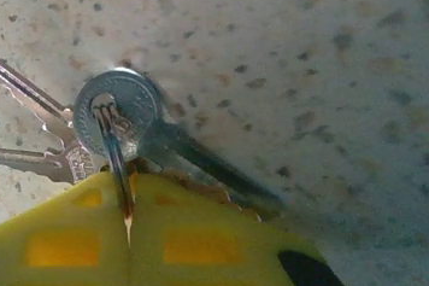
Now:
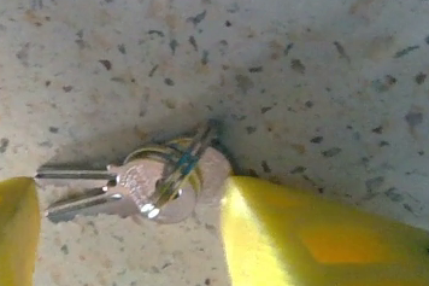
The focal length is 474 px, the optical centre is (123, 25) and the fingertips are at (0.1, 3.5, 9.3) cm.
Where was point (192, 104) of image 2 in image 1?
[119, 30]
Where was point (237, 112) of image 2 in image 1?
[162, 39]
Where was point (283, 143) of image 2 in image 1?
[207, 72]
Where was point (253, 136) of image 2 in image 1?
[178, 66]
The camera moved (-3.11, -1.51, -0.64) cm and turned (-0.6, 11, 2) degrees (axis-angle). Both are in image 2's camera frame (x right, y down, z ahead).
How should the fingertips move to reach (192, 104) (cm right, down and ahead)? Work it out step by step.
In image 1: (119, 30)
Lens distortion: small
Without the rotation = (119, 30) rotated by (0.6, -11, -2) degrees = (27, 27)
Shift in x = 27 - 192 = -165 px
Pixels from centre = 27 - 123 = -96 px
Depth = (focal length * move right - pixels from centre * move ahead) / shift = (474 * (-3.11) - (-96) * (-0.64)) / (-165) = (-1474.14 - 61.44) / (-165) = -1535.58 / (-165) = 9.3 cm
Right of the camera = (x - centre x) * depth / focal length = (192 - 123) * 9.3 / 474 = 1.4 cm
Down from the camera = (y - centre y) * depth / focal length = (104 - 25) * 9.3 / 474 = 1.6 cm
Offset = (right, down, depth) - fingertips = (1.4, 1.6, 9.3) - (0.1, 3.5, 9.3) = (1.3, -1.9, 0.0) cm
Would closing now pinch that exact spot? maybe
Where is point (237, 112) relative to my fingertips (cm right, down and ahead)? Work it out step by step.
In image 1: (162, 39)
Lens distortion: small
Without the rotation = (162, 39) rotated by (0.6, -11, -2) degrees = (71, 34)
Shift in x = 71 - 237 = -166 px
Pixels from centre = 71 - 123 = -52 px
Depth = (focal length * move right - pixels from centre * move ahead) / shift = (474 * (-3.11) - (-52) * (-0.64)) / (-166) = (-1474.14 - 33.28) / (-166) = -1507.42 / (-166) = 9.1 cm
Right of the camera = (x - centre x) * depth / focal length = (237 - 123) * 9.1 / 474 = 2.2 cm
Down from the camera = (y - centre y) * depth / focal length = (112 - 25) * 9.1 / 474 = 1.7 cm
Offset = (right, down, depth) - fingertips = (2.2, 1.7, 9.1) - (0.1, 3.5, 9.3) = (2.1, -1.8, -0.2) cm
Would closing now pinch that exact spot? maybe
